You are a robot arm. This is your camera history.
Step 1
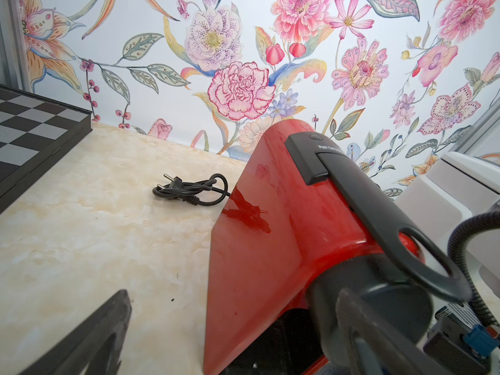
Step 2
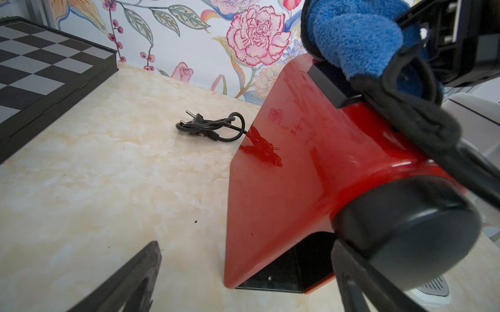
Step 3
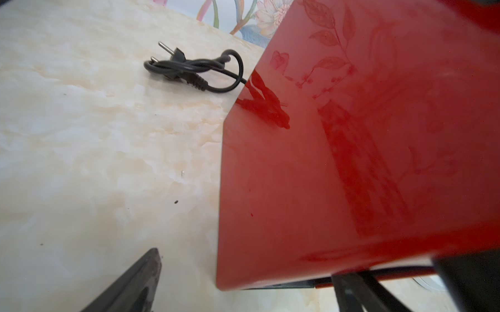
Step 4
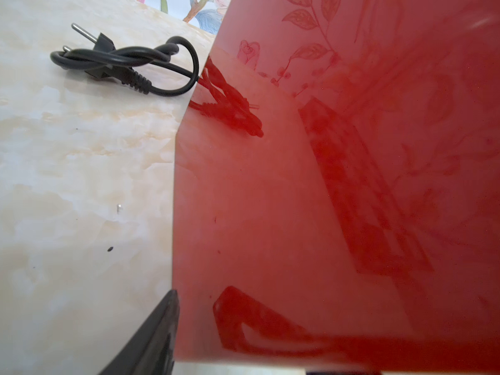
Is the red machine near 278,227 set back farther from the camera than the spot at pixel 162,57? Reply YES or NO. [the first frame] NO
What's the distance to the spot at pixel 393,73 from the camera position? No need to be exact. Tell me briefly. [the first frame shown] The depth is 561 mm.
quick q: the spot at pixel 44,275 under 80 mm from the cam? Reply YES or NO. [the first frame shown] NO
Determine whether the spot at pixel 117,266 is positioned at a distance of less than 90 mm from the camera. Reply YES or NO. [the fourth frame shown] NO
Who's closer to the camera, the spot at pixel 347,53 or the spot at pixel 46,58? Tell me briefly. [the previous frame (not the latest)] The spot at pixel 347,53 sits closer.
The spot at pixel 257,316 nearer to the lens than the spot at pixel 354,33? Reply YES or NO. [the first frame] YES
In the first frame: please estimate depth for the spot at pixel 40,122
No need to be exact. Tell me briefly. About 307 mm.
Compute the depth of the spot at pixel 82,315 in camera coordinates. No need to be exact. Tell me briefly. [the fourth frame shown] It's 114 mm away.
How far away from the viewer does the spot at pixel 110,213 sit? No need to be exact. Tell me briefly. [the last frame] Close to 146 mm.
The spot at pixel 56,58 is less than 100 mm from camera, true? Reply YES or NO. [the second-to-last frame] NO
